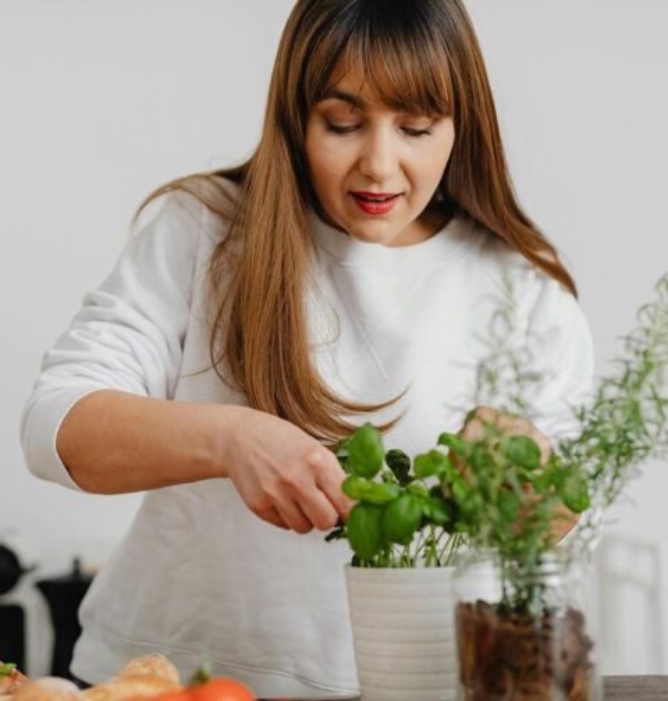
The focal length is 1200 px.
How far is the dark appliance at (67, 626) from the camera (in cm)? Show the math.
Edge pixels: (76, 556), (53, 676)
Actual size ≈ 29.3 cm
Size in the image = √((76 − 53)² + (676 − 556)²) = 122 px
Distance = focal length × actual size ÷ size in the image = 1200 × 29.3 ÷ 122 = 288.2 cm
